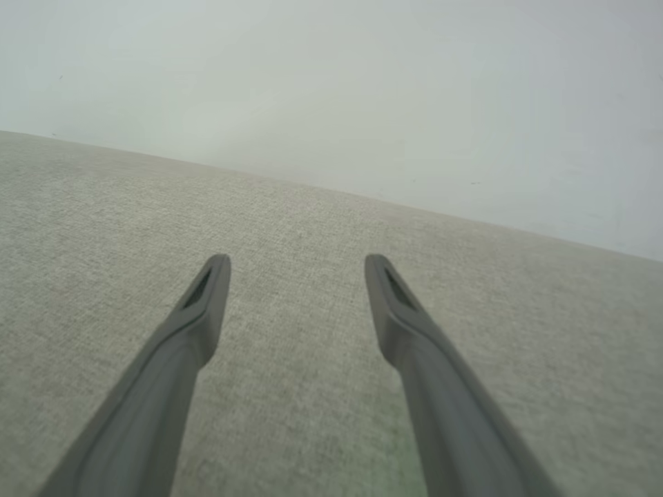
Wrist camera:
What's the camera's distance to the point at (486, 134)?
41.3 cm

The point at (1, 401) and the point at (14, 63): which of them is farther from the lens?
the point at (14, 63)

Tell me the distance between the camera and the pale wall at (335, 82).
43.0 cm

Which is closer: the point at (130, 243), the point at (308, 172)?
the point at (130, 243)

Is the point at (566, 375) at less than 9 cm from the camera?
no

